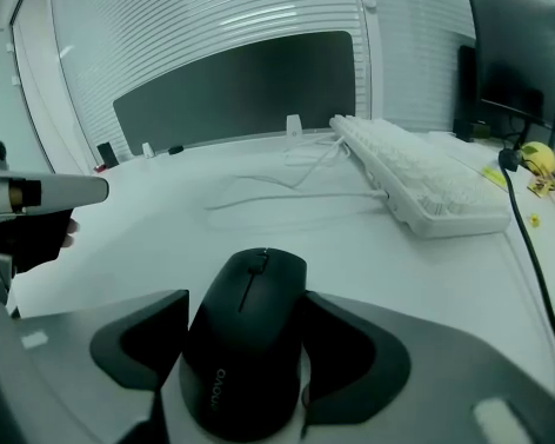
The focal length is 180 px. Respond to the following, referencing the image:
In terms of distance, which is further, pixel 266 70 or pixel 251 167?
pixel 266 70

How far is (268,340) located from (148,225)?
8.14 inches

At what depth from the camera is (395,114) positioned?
401 millimetres

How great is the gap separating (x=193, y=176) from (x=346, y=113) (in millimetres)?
396

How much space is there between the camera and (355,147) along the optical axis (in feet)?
0.819

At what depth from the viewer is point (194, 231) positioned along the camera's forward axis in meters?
0.180

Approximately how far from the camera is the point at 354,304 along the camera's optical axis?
3.35 inches

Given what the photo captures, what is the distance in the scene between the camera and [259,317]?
0.302 ft

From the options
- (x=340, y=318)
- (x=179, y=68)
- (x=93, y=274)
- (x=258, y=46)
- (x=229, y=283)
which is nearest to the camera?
(x=340, y=318)

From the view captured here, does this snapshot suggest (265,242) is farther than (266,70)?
No

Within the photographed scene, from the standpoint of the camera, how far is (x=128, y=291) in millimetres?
121

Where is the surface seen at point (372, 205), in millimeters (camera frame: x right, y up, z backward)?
(103, 16, -185)

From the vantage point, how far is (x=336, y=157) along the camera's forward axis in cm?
30.1

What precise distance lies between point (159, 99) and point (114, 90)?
0.915ft

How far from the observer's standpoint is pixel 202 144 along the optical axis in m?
0.495

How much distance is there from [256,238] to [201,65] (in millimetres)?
491

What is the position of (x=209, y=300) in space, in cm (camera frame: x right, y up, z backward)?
(-3.9, -4.8, -9.8)

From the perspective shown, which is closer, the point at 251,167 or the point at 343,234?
the point at 343,234

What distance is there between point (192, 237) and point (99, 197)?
0.323 feet

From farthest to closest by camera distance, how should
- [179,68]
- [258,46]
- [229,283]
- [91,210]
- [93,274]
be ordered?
1. [179,68]
2. [258,46]
3. [91,210]
4. [93,274]
5. [229,283]

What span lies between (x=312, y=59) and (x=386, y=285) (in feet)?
1.520

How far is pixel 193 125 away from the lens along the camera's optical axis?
45.4 centimetres

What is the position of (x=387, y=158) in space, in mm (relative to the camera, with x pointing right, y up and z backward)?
(126, 69, -182)
